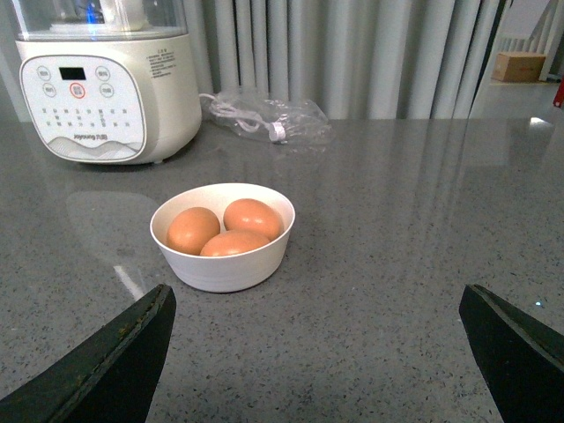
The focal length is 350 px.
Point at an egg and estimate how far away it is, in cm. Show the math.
Position in the image: (245, 213)
Opposite edges: (224, 210), (282, 224)
Span in the image = √((282 − 224)² + (224 − 210)²) = 60 px
Physical span ≈ 5.4 cm
Distance from the camera = focal length × physical span ÷ span in the image = 350 × 5.4 ÷ 60 = 31.5 cm
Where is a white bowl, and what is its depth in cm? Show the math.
Position in the image: (230, 273)
Opposite edges: (153, 237), (287, 237)
Span in the image = 287 − 153 = 134 px
Physical span ≈ 10.4 cm
Distance from the camera = focal length × physical span ÷ span in the image = 350 × 10.4 ÷ 134 = 27.2 cm
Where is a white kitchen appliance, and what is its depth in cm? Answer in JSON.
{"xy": [108, 77], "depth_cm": 40.7}
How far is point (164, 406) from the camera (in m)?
0.200
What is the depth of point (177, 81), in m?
0.471
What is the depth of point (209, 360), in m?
0.225
